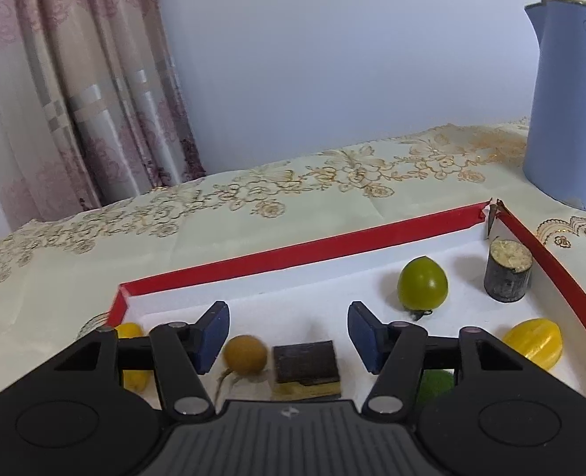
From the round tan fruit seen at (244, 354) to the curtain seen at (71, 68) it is 73.7 cm.
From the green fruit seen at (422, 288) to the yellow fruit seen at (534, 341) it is 8.0 cm.
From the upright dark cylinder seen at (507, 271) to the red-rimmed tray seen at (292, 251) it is 15.4 cm.
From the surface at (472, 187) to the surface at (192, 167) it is 97.2 cm.
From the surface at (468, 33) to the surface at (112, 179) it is 105.0 cm.
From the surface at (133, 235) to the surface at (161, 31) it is 88.8 cm.
